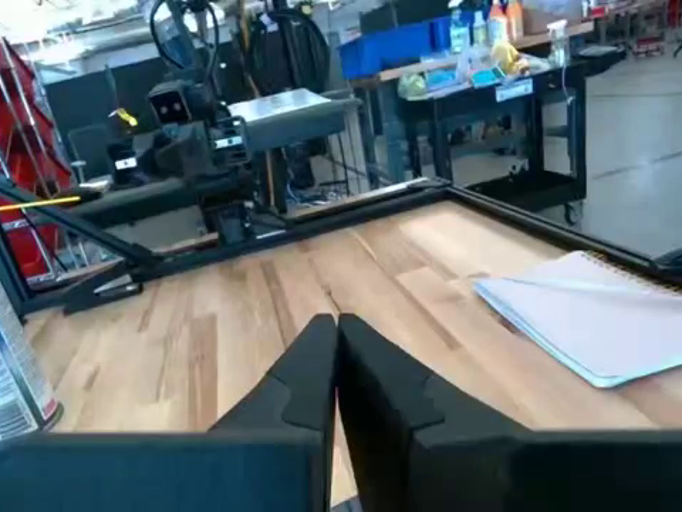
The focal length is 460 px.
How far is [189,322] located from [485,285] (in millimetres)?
345

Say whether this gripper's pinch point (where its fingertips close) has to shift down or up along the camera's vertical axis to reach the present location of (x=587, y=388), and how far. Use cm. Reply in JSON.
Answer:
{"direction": "down", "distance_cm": 7.6}

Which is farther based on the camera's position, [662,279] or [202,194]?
[202,194]

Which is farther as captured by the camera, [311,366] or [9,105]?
[9,105]

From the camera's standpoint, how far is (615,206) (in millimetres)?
2641

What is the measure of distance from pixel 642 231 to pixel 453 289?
2.232m

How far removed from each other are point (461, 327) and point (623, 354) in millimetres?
128

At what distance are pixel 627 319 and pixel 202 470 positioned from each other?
431 mm

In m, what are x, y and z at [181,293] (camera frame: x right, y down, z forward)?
(-0.231, 0.054, 0.646)

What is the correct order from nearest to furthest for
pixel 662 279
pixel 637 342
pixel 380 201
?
pixel 637 342, pixel 662 279, pixel 380 201

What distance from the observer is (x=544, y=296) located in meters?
0.445

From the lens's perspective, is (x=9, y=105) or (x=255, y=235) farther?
(x=9, y=105)

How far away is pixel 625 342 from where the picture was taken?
36.7 cm

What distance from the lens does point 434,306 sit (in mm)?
485

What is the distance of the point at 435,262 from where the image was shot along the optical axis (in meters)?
0.587

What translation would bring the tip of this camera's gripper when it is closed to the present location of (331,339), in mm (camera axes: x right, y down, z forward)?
(-2, -3, -22)

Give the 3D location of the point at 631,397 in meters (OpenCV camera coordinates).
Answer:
(0.195, 0.095, 0.328)

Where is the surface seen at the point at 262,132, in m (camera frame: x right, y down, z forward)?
(-0.181, -0.280, 1.037)

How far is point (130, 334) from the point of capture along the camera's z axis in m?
0.552

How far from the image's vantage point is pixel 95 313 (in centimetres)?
63.6

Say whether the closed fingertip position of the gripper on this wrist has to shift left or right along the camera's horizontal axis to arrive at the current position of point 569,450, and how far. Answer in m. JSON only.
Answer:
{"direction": "right", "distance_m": 0.017}

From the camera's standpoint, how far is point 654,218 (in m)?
2.424

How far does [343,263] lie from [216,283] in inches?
7.33

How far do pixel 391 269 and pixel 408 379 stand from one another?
0.522 metres

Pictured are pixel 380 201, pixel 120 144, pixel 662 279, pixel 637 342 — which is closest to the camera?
pixel 637 342

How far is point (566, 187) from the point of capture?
2.766 m

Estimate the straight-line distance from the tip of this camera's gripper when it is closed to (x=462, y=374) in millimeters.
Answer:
296
